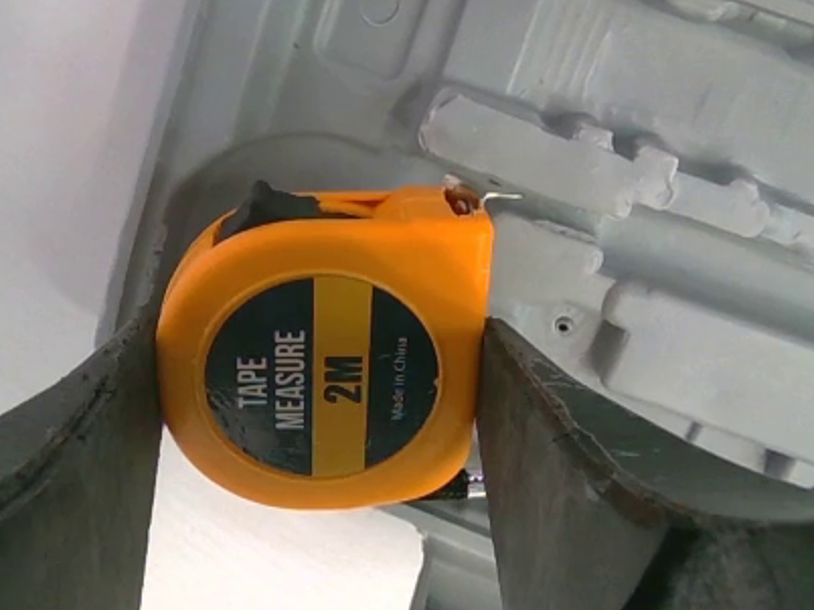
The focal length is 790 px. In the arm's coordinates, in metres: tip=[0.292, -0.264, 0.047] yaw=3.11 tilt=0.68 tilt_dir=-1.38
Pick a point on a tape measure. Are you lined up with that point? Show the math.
Tape measure: pixel (320, 325)
Where the gripper would land if it went straight down: (322, 338)
Offset right in the picture ≈ 0.003 m
Offset up in the picture ≈ 0.008 m
Picture right, in the arm's axes = (cos(yaw), sin(yaw)) = (cos(3.11), sin(3.11)) = (-1.000, 0.032)
Picture up, in the arm's axes = (-sin(yaw), cos(yaw)) = (-0.032, -1.000)
Move = offset right × picture right + offset up × picture up = 0.003 × (-1.000, 0.032) + 0.008 × (-0.032, -1.000) = (-0.003, -0.008) m
Target = tip + move = (0.292, -0.264) + (-0.003, -0.008) = (0.289, -0.272) m
Distance to move = √((-0.003)² + (-0.008)²) = 0.009 m
Lined up (within 0.02 m)? 0.009 < 0.02, so yes
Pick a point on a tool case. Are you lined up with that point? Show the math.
Tool case: pixel (713, 71)
Where the gripper would land if it went straight down: (322, 338)
Offset right in the picture ≈ 0.073 m
Offset up in the picture ≈ 0.049 m
Picture right, in the arm's axes = (cos(yaw), sin(yaw)) = (cos(3.11), sin(3.11)) = (-1.000, 0.032)
Picture up, in the arm's axes = (-sin(yaw), cos(yaw)) = (-0.032, -1.000)
Move = offset right × picture right + offset up × picture up = 0.073 × (-1.000, 0.032) + 0.049 × (-0.032, -1.000) = (-0.075, -0.047) m
Target = tip + move = (0.292, -0.264) + (-0.075, -0.047) = (0.217, -0.311) m
Distance to move = √((-0.075)² + (-0.047)²) = 0.089 m
Lined up (within 0.02 m)? 0.089 ≥ 0.02, so no
